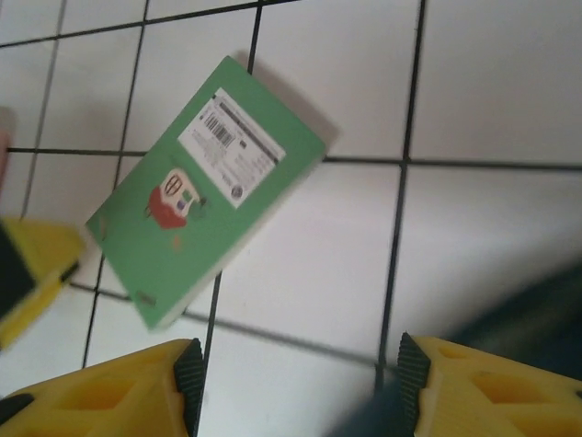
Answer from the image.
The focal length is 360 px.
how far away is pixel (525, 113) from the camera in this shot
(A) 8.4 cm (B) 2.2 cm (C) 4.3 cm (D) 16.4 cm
(D) 16.4 cm

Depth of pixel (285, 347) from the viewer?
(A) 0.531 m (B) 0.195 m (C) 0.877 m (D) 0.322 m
(B) 0.195 m

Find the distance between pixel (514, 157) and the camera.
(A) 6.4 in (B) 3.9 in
(A) 6.4 in

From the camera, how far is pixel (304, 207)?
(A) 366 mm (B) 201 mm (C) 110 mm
(B) 201 mm

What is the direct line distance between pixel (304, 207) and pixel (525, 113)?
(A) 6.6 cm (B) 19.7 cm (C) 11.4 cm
(C) 11.4 cm

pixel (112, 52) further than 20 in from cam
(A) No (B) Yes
(A) No

